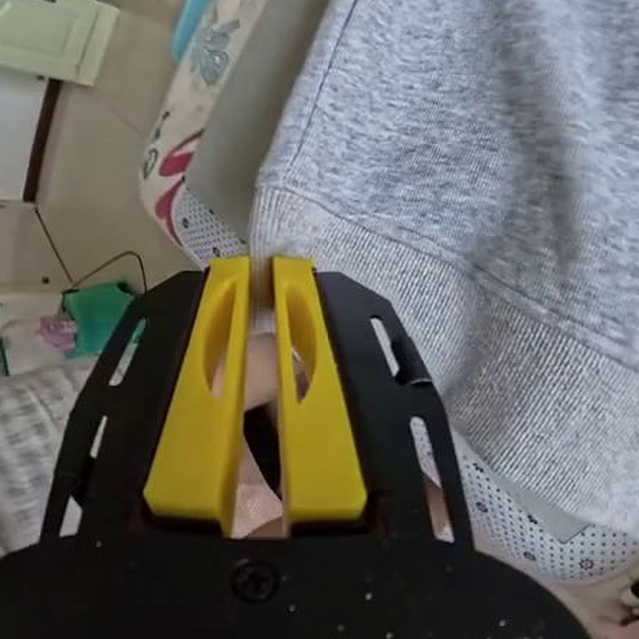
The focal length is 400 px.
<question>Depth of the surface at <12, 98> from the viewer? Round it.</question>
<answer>Depth: 1.52 meters.</answer>
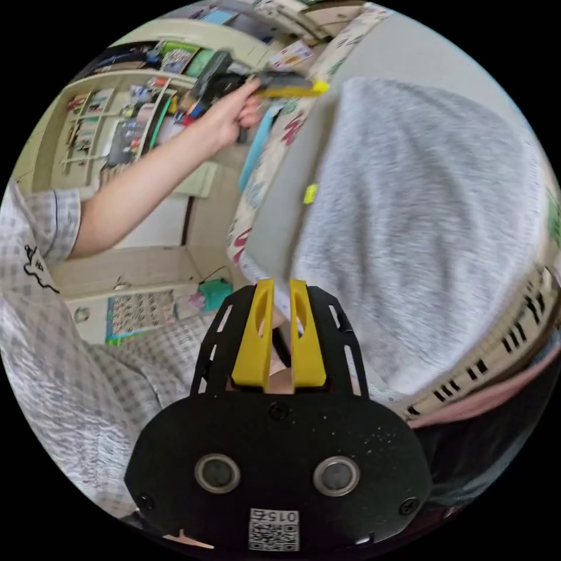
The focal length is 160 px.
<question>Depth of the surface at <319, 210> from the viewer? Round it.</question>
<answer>Depth: 0.20 meters.</answer>
